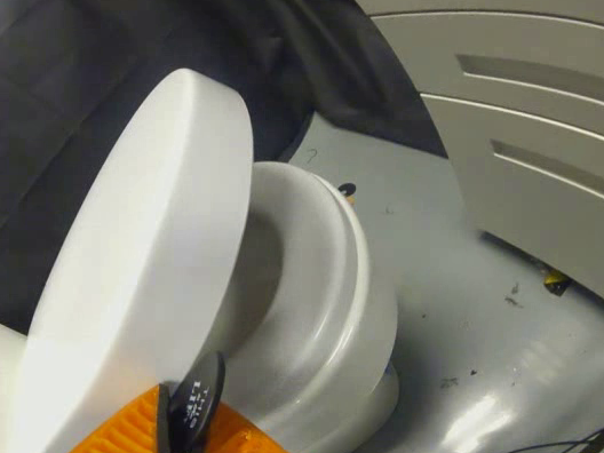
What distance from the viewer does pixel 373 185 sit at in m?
0.78

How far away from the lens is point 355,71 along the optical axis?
0.93 meters

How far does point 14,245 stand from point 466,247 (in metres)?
1.06

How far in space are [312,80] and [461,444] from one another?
39.81 inches

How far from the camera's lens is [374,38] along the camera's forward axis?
82.9cm

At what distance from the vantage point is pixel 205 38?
90.8 cm

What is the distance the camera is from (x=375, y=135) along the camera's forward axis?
907 millimetres

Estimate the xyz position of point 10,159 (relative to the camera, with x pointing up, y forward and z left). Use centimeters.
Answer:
(21.2, 73.4, 72.7)

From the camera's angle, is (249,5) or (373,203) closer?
(373,203)

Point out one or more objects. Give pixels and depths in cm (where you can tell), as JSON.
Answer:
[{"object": "lid", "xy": [140, 267]}, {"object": "grey floor", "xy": [471, 358], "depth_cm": 46.4}, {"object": "grey slotted panel", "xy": [541, 85]}, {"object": "black cloth wall", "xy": [82, 61], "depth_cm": 76.2}, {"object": "bowl", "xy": [328, 311]}]

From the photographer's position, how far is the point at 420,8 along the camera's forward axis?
258mm

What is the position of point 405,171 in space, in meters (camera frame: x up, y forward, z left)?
(0.129, 0.759, -0.221)

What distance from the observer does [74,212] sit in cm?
86.0

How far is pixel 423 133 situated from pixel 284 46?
0.50 m

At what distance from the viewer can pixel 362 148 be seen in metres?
0.87

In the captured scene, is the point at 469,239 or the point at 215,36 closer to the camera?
the point at 469,239

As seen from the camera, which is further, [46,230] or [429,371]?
[46,230]

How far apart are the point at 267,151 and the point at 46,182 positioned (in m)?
0.64
